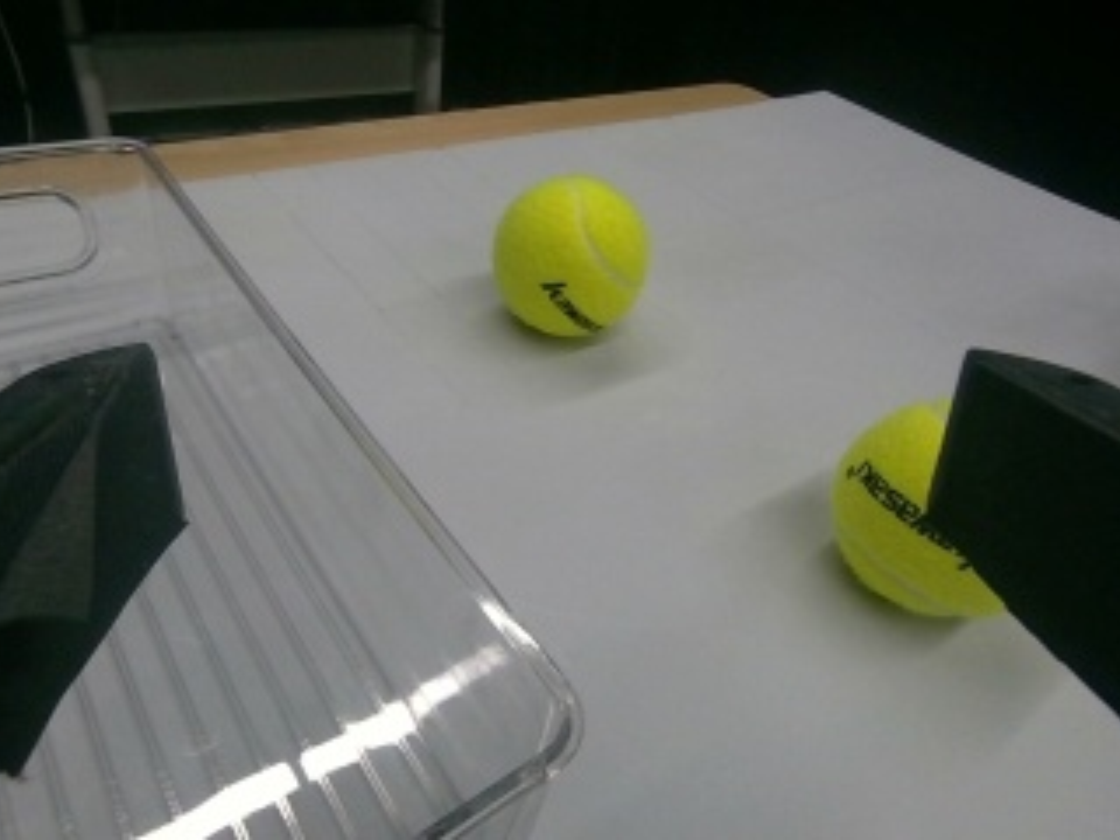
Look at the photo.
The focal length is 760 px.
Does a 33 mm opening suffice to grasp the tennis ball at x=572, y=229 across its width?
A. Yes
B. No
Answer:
B. No
